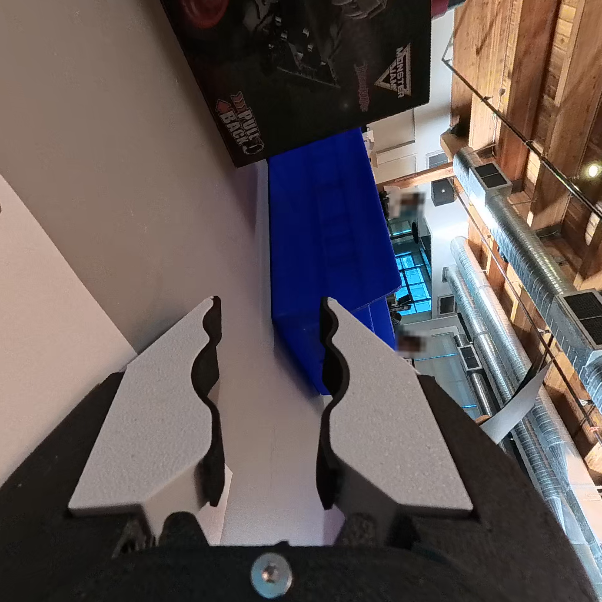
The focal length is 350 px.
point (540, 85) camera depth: 503 cm
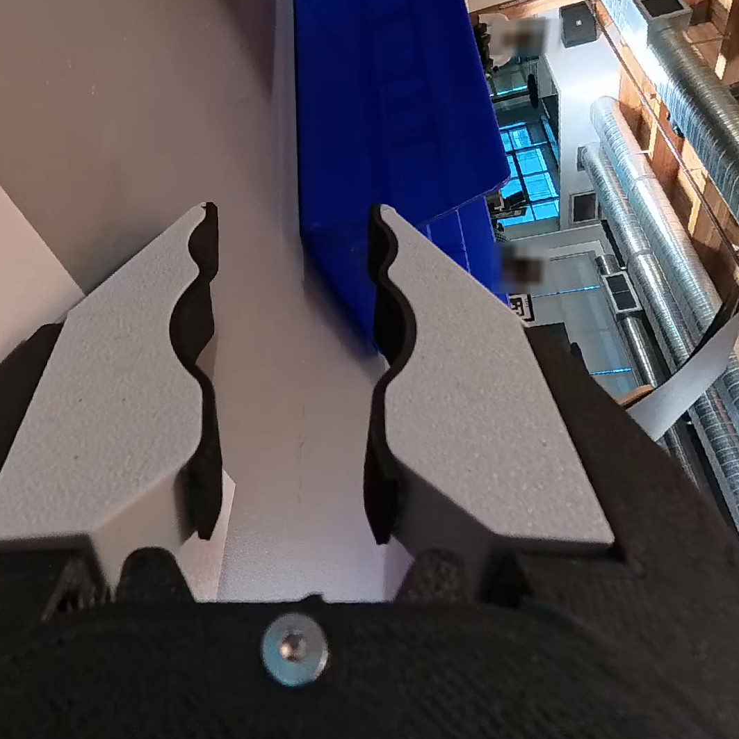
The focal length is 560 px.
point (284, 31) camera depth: 30 cm
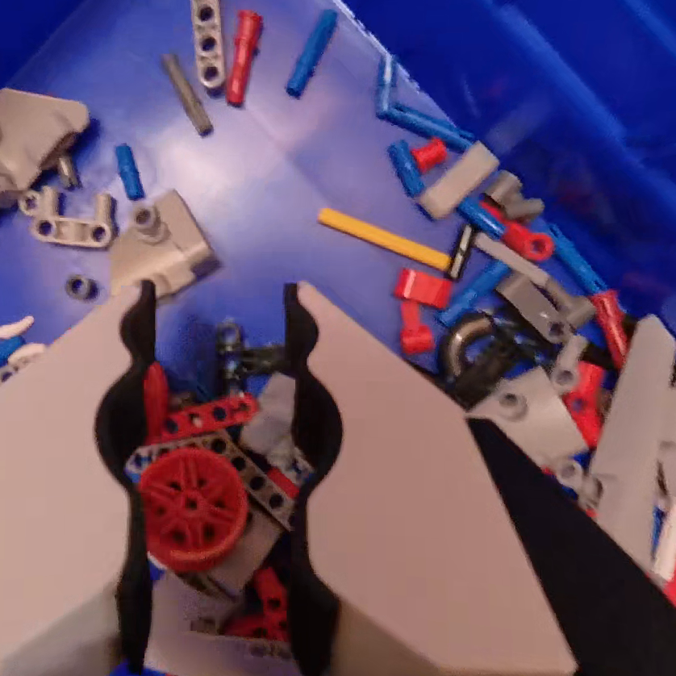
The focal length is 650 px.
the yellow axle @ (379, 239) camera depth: 19 cm
